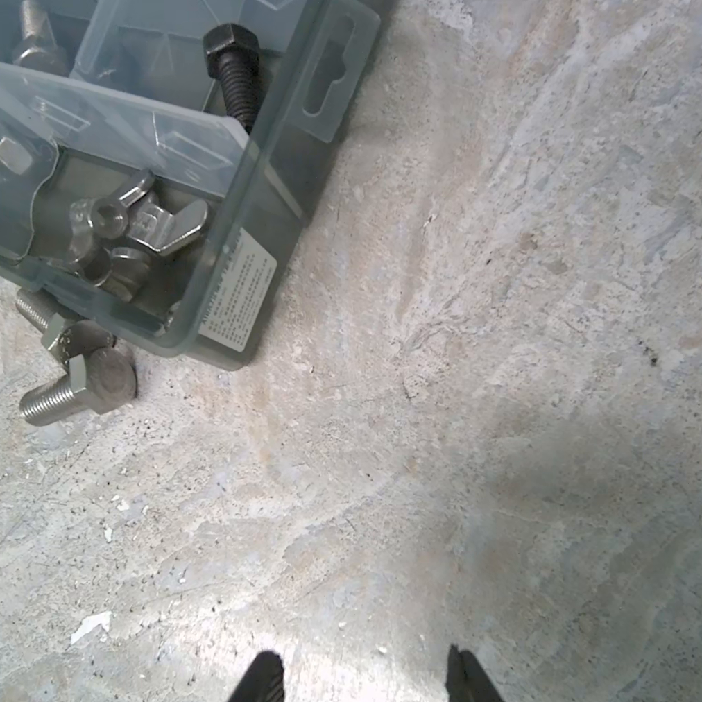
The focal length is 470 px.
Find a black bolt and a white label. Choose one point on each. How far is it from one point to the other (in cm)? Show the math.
Black bolt: at (228, 41), depth: about 18.6 cm
White label: at (233, 313), depth: about 16.2 cm
Offset across the image: about 10.6 cm
Depth offset = 18.6 - 16.2 = 2.4 cm
Distance = sqrt(offset across the image^2 + depth offset^2) = sqrt(10.6^2 + 2.4^2) = 10.9 cm
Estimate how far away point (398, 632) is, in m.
0.157
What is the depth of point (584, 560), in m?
0.144
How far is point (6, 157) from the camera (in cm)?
20.9
